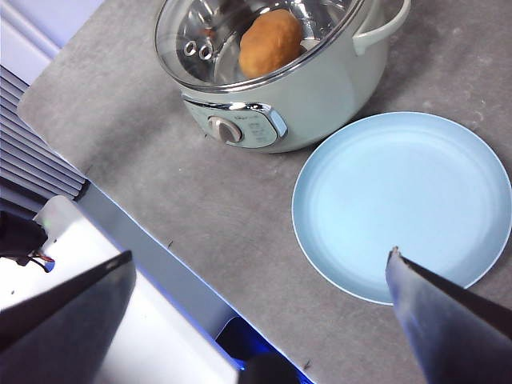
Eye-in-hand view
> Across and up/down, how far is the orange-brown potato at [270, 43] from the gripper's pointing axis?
1.0 cm right and 7.9 cm up
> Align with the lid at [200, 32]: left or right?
Left
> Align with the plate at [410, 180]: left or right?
Right
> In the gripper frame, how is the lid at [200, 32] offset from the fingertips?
7.8 cm left, 9.4 cm up and 39.0 cm forward
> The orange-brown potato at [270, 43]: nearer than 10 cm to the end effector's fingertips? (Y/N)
N
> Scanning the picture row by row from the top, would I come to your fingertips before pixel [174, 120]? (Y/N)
N
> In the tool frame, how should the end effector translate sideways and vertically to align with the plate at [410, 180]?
15.3 cm right and 5.3 cm down
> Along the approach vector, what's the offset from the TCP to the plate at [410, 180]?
23.6 cm
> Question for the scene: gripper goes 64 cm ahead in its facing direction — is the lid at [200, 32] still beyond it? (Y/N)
N
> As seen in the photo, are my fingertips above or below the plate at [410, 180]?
Below
